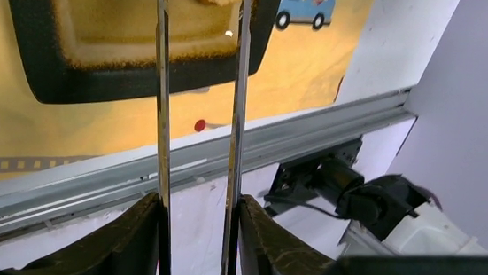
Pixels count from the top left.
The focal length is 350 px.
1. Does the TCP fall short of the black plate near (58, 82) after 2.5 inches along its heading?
yes
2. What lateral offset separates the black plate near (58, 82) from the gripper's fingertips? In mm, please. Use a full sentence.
The side-to-side move that centers the gripper on the black plate near (58, 82) is 92 millimeters to the left.
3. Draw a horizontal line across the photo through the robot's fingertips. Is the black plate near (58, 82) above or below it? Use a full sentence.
In the photo, the black plate near (58, 82) is above the robot's fingertips.
